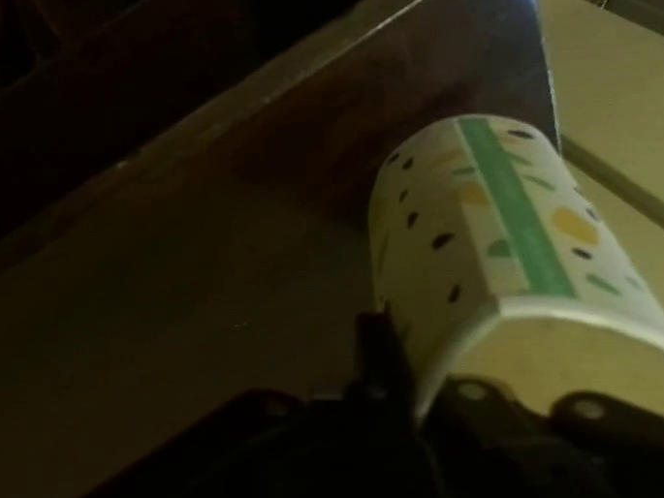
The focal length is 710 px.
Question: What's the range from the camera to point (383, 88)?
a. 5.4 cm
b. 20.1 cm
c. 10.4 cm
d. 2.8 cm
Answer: b

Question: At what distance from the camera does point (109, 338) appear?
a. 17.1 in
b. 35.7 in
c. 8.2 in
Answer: c

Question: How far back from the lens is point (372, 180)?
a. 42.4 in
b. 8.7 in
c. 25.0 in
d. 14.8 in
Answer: b

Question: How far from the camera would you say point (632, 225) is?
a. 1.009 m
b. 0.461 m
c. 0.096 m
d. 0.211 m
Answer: b

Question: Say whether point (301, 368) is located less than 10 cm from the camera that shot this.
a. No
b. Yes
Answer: a

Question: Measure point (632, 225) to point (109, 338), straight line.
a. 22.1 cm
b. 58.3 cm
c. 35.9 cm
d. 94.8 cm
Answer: c

